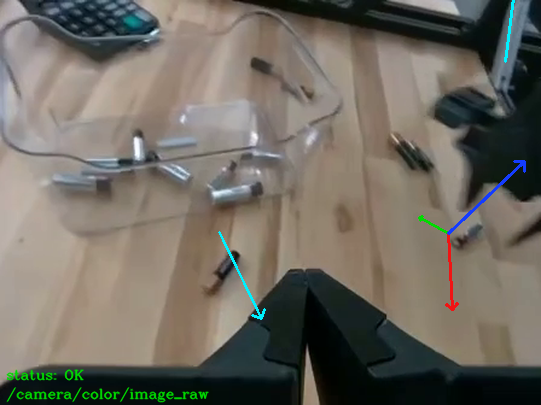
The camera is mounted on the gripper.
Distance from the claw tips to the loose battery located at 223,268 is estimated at 230 mm.
